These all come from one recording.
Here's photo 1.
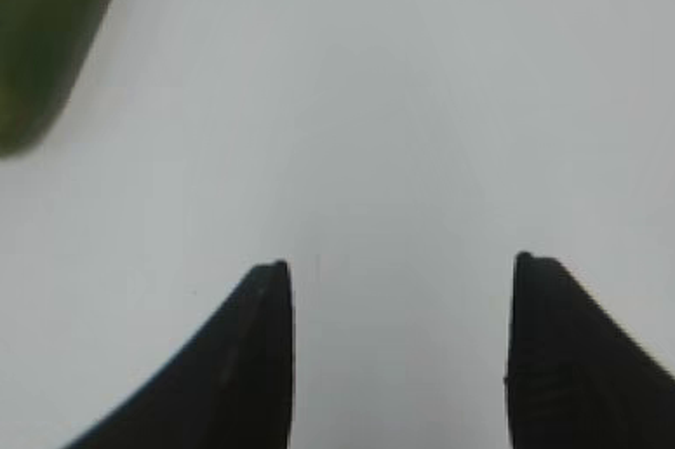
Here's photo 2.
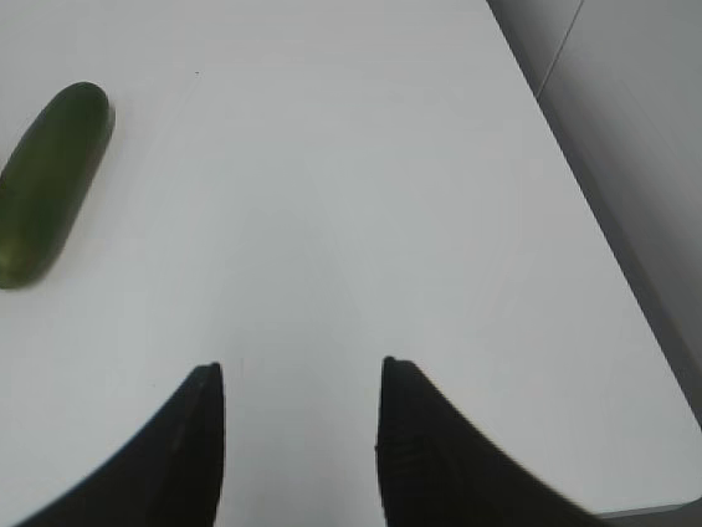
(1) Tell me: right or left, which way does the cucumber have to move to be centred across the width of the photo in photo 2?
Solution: right
